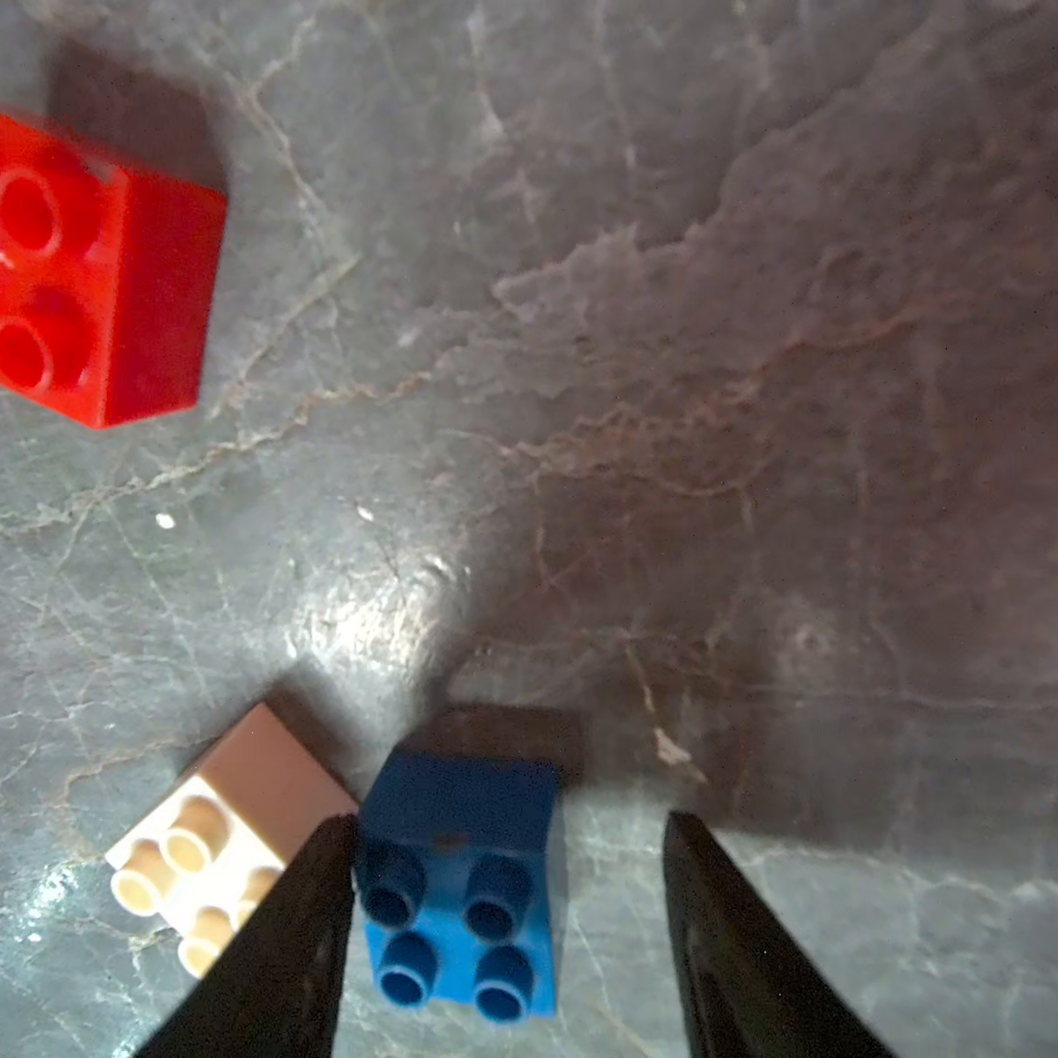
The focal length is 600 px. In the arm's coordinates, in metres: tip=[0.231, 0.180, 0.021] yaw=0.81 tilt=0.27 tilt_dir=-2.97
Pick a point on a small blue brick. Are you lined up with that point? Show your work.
Small blue brick: at (461, 860)
Going straight down, the gripper lands at: (506, 858)
Error right in the image ≈ -0.006 m
Error up in the image ≈ 0.002 m
Image right, in the arm's axes = (cos(yaw), sin(yaw)) = (cos(0.81), sin(0.81)) = (0.689, 0.724)
Image up, in the arm's axes = (-sin(yaw), cos(yaw)) = (-0.724, 0.689)
Move = error right * image right + error up * image up = -0.006 * (0.689, 0.724) + 0.002 * (-0.724, 0.689) = (-0.006, -0.003) m
Target = tip + move = (0.231, 0.180) + (-0.006, -0.003) = (0.225, 0.177) m
Distance to move = sqrt((-0.006)^2 + (-0.003)^2) = 0.007 m
Lined up (within 0.02 m)? 0.007 < 0.02, so yes
